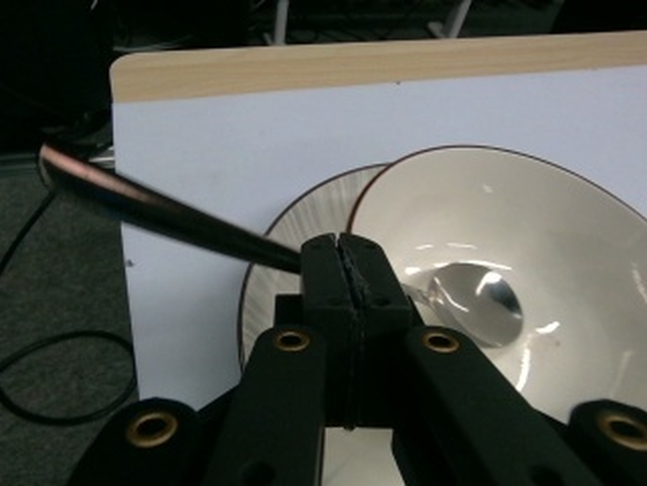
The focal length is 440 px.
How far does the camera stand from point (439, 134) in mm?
302

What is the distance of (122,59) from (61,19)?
2.865ft

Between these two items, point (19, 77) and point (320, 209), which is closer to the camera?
point (320, 209)

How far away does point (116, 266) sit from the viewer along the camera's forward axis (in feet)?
3.08

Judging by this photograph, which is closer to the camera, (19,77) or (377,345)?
(377,345)

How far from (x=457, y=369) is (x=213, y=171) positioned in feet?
0.67

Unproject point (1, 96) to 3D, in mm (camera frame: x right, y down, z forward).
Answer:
(-769, -350, 998)

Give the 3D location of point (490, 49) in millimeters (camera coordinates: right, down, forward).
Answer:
(161, -188, 434)

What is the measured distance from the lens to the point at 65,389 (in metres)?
0.77

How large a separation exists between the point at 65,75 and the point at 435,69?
3.374ft

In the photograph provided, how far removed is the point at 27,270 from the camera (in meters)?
0.90

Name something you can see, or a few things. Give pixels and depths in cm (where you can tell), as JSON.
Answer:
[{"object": "bowl", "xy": [581, 225], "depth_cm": 16.9}, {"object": "floor", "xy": [23, 335], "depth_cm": 81.2}, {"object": "spoon", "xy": [164, 215]}]

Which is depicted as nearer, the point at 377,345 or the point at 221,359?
the point at 377,345

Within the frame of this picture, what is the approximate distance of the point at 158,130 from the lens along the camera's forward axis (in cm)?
25.6

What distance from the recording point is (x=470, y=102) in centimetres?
33.2

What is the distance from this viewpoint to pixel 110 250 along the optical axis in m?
0.96

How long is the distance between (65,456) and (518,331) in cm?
80.5

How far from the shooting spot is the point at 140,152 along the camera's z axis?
0.24 m
